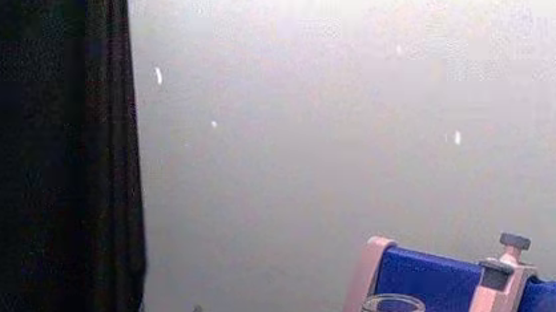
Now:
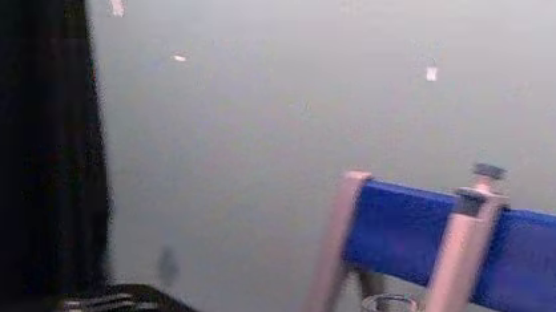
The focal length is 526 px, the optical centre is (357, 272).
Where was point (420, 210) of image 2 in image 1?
[444, 280]
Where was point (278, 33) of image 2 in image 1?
[307, 100]
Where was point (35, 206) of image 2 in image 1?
[73, 264]
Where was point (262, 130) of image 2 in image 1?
[290, 193]
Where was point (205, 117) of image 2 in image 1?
[236, 179]
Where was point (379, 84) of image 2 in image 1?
[405, 148]
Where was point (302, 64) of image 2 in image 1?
[329, 129]
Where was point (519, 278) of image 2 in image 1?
out of view
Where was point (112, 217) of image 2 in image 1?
[146, 275]
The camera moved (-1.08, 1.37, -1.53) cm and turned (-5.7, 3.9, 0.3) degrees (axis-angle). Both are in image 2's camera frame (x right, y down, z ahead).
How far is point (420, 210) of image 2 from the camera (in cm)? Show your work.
In image 1: (444, 280)
Lens distortion: small
Without the rotation = (444, 280) rotated by (5.7, -3.9, -0.3) degrees = (408, 227)
Disparity in y = 227 - 210 = 17 px
Pixels from centre = 227 - 272 = -45 px
Depth = (focal length × move down - pixels from centre × move ahead) / disparity = (526 × 1.37 - (-45) × (-1.53)) / 17 = (720.62 - 68.85) / 17 = 651.77 / 17 = 38.3 cm
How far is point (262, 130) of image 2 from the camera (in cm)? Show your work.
In image 1: (290, 193)
Lens distortion: small
Without the rotation = (290, 193) rotated by (5.7, -3.9, -0.3) degrees = (251, 138)
Disparity in x = 251 - 262 = -11 px
Pixels from centre = 251 - 357 = -106 px
Depth = (focal length × move right - pixels from centre × move ahead) / disparity = (526 × (-1.08) - (-106) × (-1.53)) / (-11) = (-568.08 - 162.18) / (-11) = -730.26 / (-11) = 66.4 cm
